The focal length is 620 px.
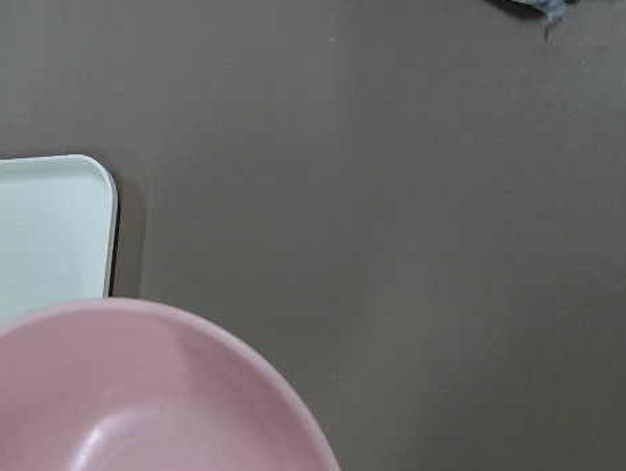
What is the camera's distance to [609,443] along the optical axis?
0.288 metres

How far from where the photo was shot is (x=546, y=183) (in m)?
0.316

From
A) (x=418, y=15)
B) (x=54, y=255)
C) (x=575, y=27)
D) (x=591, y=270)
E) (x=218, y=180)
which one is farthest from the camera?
(x=54, y=255)

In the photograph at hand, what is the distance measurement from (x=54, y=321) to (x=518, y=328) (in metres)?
0.218

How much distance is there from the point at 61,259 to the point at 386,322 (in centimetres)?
22.3

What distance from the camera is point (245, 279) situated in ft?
1.198

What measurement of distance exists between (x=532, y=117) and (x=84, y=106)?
0.293m

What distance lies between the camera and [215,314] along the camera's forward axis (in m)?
0.368

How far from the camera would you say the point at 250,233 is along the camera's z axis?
36.9 centimetres

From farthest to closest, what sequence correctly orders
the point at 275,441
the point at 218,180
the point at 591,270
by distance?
1. the point at 218,180
2. the point at 591,270
3. the point at 275,441

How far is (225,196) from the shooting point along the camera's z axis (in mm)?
379

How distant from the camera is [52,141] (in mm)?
435

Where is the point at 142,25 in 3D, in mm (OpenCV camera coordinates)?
(-117, -144, 424)

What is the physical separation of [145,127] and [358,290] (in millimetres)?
182

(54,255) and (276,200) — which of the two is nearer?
(276,200)

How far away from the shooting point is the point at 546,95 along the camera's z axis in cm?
32.4

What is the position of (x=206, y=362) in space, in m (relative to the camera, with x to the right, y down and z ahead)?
(-0.032, 0.038, 0.189)

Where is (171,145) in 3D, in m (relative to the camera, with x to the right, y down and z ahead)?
(-0.091, -0.058, 0.400)

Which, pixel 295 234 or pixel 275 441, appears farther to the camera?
pixel 295 234

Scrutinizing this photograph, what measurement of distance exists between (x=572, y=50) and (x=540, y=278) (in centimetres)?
11.9

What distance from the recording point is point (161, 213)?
15.49 inches

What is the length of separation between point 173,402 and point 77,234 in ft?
0.796
